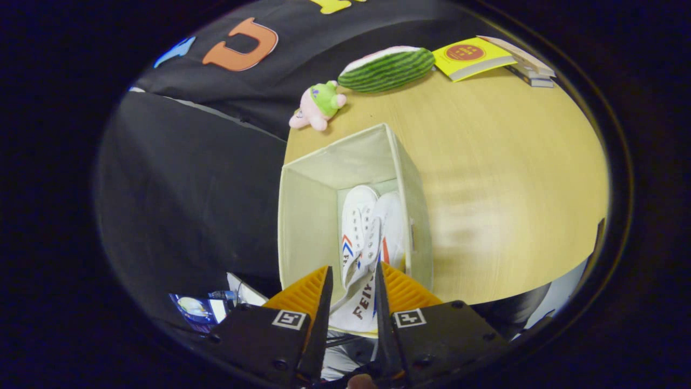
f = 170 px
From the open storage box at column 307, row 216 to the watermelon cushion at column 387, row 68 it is 45.4 centimeters.
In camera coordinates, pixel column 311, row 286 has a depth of 10.8 centimeters.
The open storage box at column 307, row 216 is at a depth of 32.5 centimeters.
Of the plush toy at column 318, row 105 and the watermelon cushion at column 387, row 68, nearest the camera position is the watermelon cushion.
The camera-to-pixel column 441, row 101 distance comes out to 32.4 centimeters.
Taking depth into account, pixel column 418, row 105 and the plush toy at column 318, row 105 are 28.9 centimeters apart.
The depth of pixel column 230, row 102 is 57.7 centimeters.
